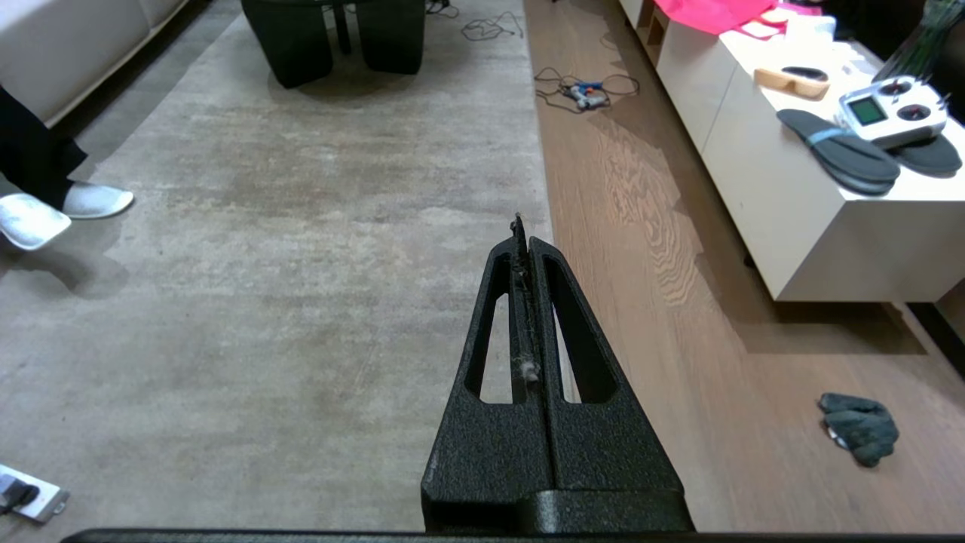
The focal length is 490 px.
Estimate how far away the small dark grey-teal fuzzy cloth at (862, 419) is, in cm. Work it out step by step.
Actual size ≈ 10.4 cm
Endpoints: (840, 438), (881, 404)
Size in pixels = sqrt((881 - 840)^2 + (438 - 404)^2) = 53 px
Distance = focal length * actual size / size in pixels = 490 * 10.4 / 53 = 96.2 cm
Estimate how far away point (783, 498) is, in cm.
92.2
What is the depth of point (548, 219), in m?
1.435
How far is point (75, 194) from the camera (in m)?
1.391
